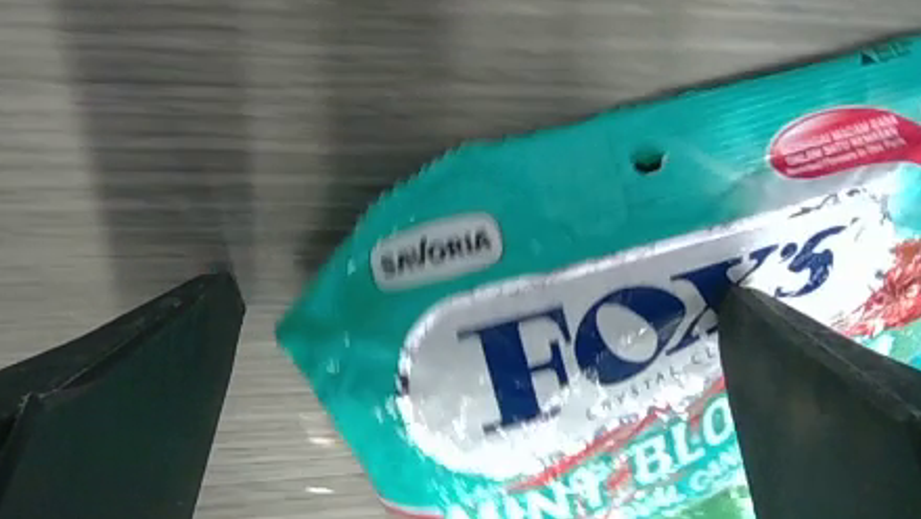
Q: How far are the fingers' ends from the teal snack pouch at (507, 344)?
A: 0.017 metres
